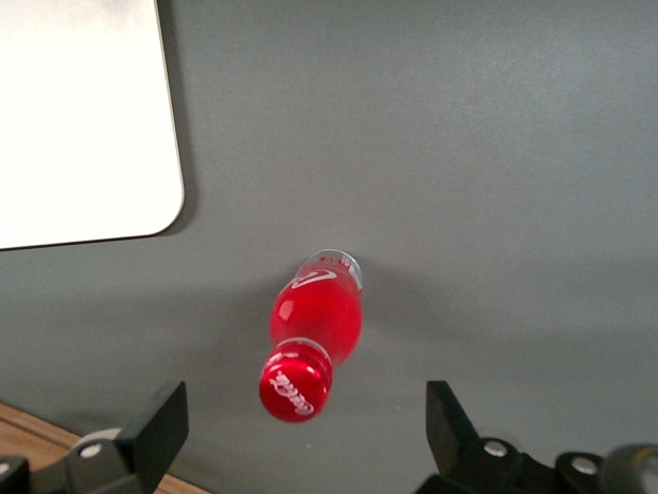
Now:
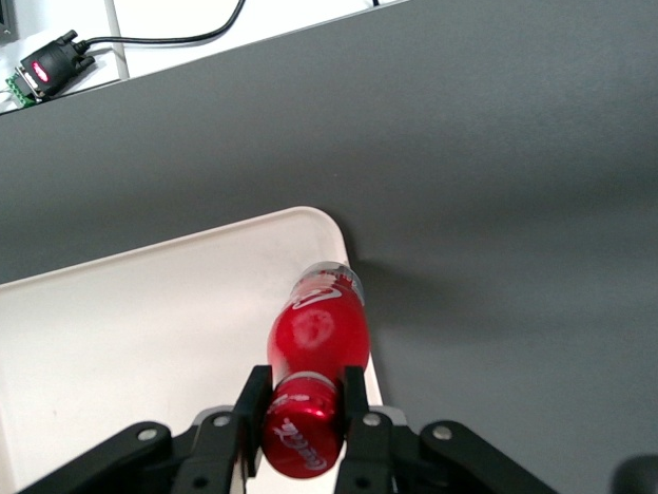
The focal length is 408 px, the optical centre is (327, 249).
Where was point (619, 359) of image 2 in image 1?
[415, 83]
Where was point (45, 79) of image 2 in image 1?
out of view
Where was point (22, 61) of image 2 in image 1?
out of view
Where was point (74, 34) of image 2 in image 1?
out of view
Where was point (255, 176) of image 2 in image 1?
out of view
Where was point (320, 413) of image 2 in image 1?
moved
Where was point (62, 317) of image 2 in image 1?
out of view
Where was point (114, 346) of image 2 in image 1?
out of view
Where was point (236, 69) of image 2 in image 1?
out of view
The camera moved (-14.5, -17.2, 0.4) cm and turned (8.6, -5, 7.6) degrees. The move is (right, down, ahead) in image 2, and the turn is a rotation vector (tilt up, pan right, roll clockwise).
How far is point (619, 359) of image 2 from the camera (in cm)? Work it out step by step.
Same point in image 1: (415, 83)
Lens distortion: small
Corrected for the turn = (415, 83) rotated by (-8.6, 5, -7.6) degrees = (429, 136)
Shift in y = 136 - 359 = -223 px
Pixels from centre = 136 - 249 = -113 px
Depth = (focal length * move down - pixels from centre * move ahead) / shift = (408 * (-17.2) - (-113) * 0.4) / (-223) = (-7017.6 - (-45.2)) / (-223) = -6972.4 / (-223) = 31.3 cm
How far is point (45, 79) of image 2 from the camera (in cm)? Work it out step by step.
Same point in image 1: out of view, so can't triangulate
Depth by eye: about 37.1 cm
